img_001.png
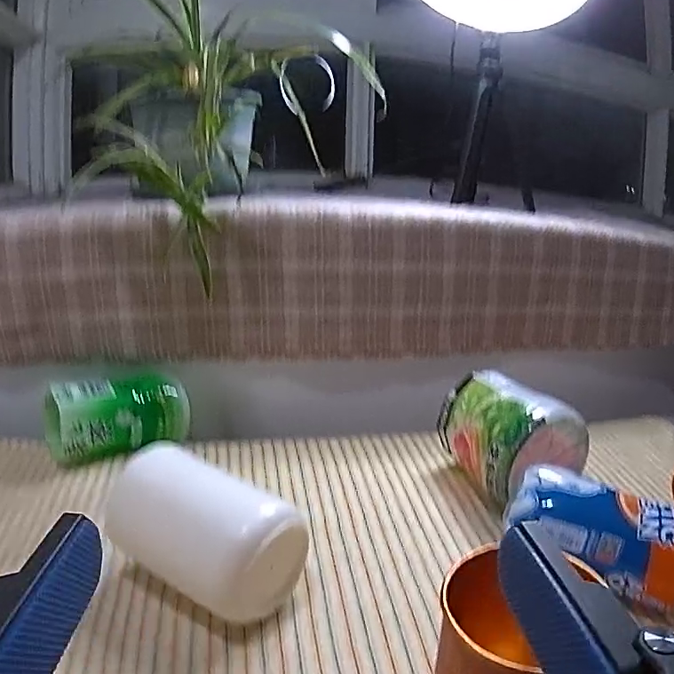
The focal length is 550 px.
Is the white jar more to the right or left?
left
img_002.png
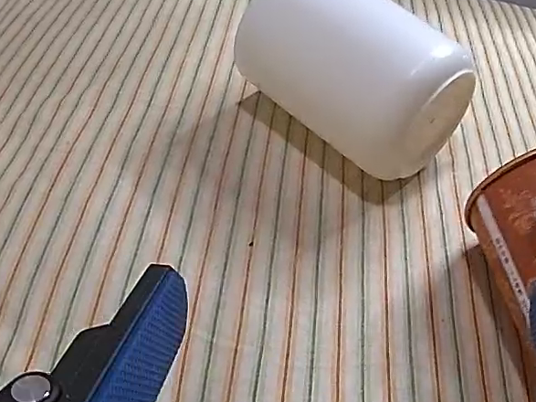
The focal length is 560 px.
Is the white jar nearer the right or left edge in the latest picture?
right
